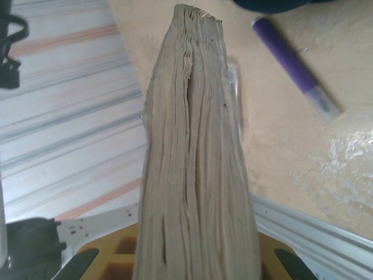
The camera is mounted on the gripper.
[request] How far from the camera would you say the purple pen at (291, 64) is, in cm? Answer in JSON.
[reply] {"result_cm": 23.0}
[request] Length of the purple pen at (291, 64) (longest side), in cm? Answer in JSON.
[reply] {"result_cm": 12.9}
